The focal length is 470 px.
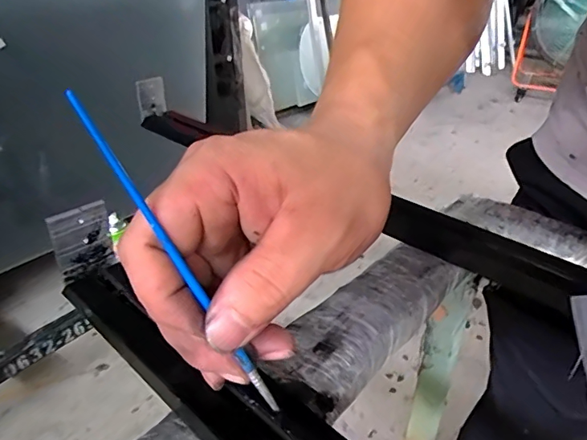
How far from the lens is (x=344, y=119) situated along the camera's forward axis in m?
0.223

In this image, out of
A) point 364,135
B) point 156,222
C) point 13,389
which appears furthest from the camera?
point 13,389

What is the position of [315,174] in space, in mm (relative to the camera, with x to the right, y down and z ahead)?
(9, -18, 185)

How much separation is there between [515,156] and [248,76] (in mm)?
1872

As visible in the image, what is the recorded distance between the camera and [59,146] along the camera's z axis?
1753mm

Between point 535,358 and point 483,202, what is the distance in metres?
0.175

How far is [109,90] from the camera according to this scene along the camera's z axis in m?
1.753

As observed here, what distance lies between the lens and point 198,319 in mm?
177

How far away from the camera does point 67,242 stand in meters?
0.292

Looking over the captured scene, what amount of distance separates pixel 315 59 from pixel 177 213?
271.8 centimetres

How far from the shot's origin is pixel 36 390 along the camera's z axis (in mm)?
1217

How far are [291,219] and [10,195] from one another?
182.6 cm

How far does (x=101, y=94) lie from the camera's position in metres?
1.735

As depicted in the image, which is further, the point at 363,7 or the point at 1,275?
the point at 1,275

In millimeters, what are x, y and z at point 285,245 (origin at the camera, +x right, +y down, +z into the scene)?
(-3, 10, 178)

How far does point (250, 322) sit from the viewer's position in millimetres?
179

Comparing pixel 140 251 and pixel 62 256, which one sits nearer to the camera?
pixel 140 251

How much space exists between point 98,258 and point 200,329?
16.5 cm

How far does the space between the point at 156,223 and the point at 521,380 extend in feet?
1.529

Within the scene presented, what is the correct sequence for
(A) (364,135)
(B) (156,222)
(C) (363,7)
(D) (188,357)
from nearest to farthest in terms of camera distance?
(B) (156,222) → (D) (188,357) → (A) (364,135) → (C) (363,7)

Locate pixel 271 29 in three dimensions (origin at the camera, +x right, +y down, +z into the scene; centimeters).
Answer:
(-12.5, -106.3, 260.3)

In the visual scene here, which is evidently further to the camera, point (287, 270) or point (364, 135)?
point (364, 135)

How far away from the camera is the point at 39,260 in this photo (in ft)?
4.993
